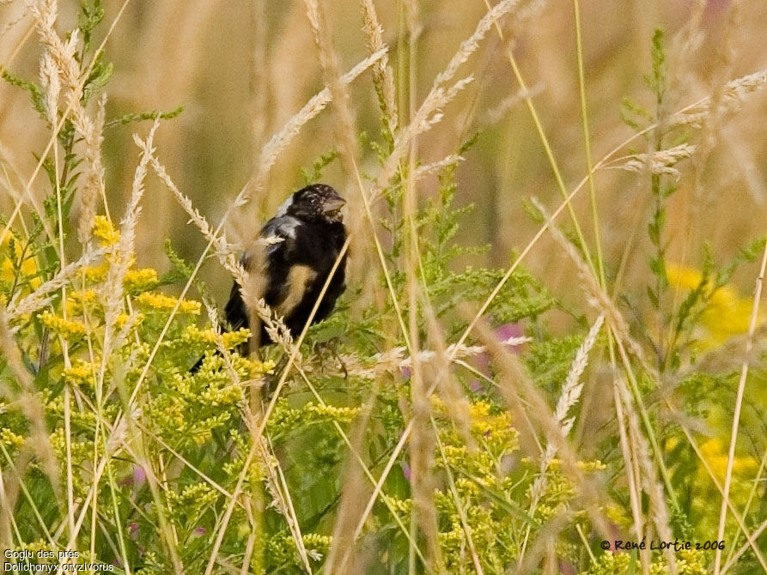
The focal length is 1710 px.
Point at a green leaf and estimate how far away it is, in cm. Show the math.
Pixel: (143, 117)
Edge pixels: (104, 124), (183, 111)
Apparent size = √((183 − 104)² + (124 − 111)²) = 80 px
Real size ≈ 5.0 cm
Depth = focal length × real size / apparent size = 1710 × 5.0 / 80 = 106.9 cm
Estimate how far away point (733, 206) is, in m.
1.41
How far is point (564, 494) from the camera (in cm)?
93.2
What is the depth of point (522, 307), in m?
1.10
